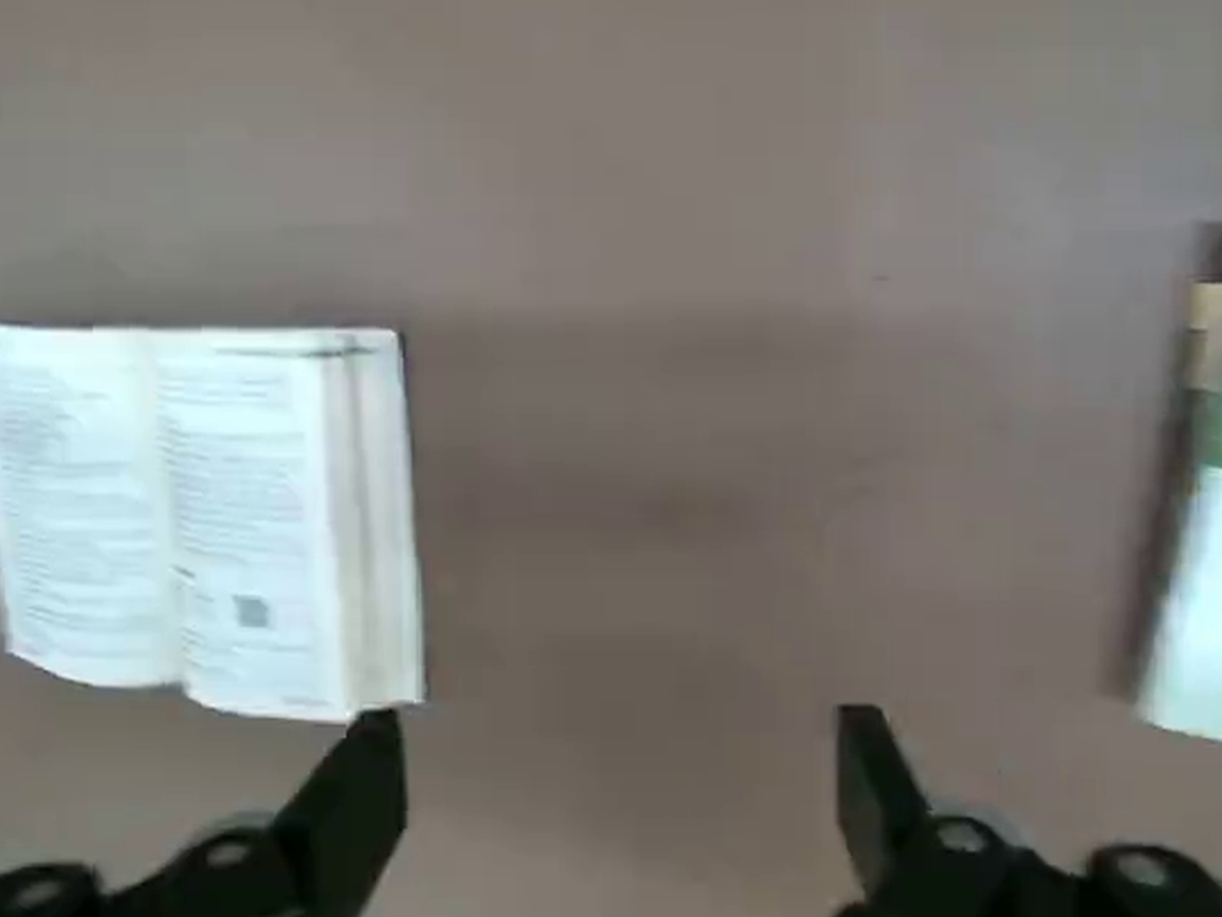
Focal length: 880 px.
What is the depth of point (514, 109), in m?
0.480
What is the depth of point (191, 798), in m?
0.633
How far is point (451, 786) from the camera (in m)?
0.565
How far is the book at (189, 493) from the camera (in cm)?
58.7
